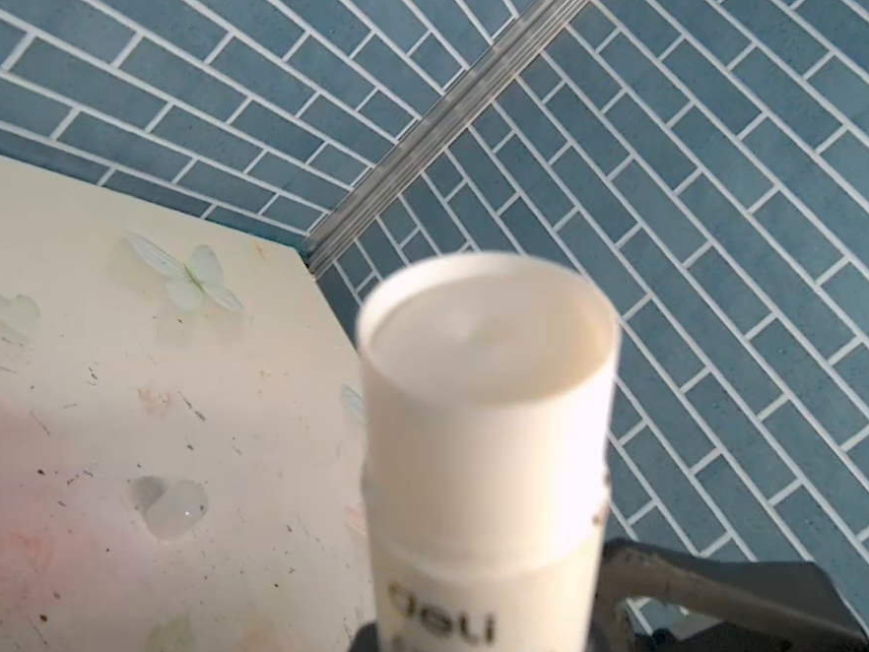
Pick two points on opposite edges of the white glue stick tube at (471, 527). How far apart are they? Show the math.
Physical size ≈ 2.3 cm
Edges: (368, 527), (603, 527)
Apparent size = 603 - 368 = 235 px
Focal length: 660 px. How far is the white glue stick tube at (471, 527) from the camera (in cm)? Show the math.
Distance = focal length * physical size / apparent size = 660 * 2.3 / 235 = 6.5 cm
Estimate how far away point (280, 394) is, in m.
0.587
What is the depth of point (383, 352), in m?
0.061
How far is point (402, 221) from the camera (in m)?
0.840
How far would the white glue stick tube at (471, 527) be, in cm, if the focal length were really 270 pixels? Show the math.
Distance = focal length * physical size / apparent size = 270 * 2.3 / 235 = 2.6 cm
